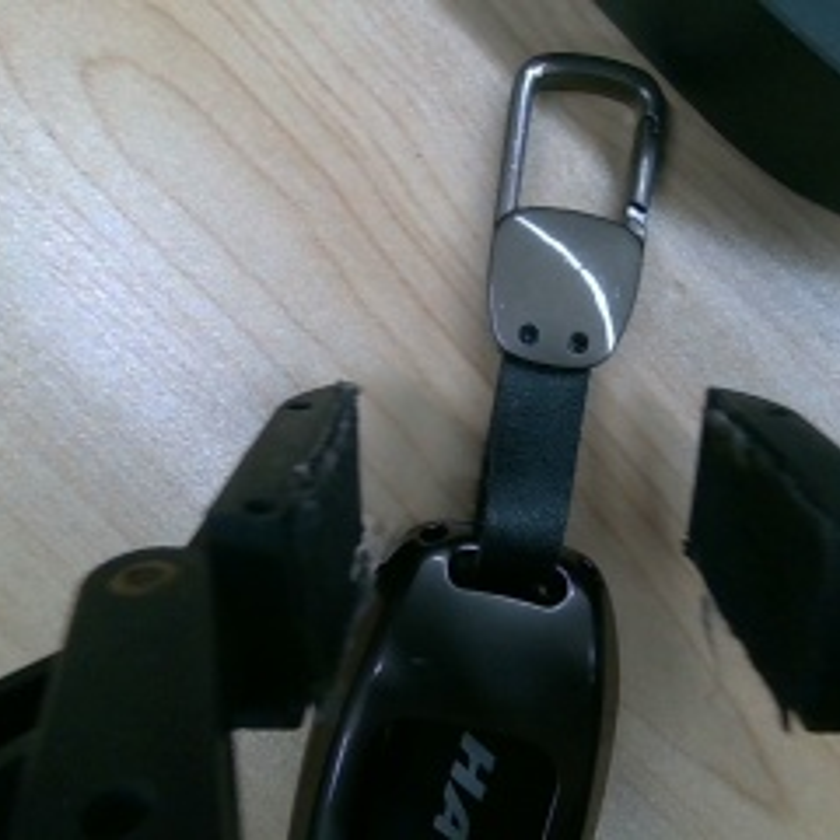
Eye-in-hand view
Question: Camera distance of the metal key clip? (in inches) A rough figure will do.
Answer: 4

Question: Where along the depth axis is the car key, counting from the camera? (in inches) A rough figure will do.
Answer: 3

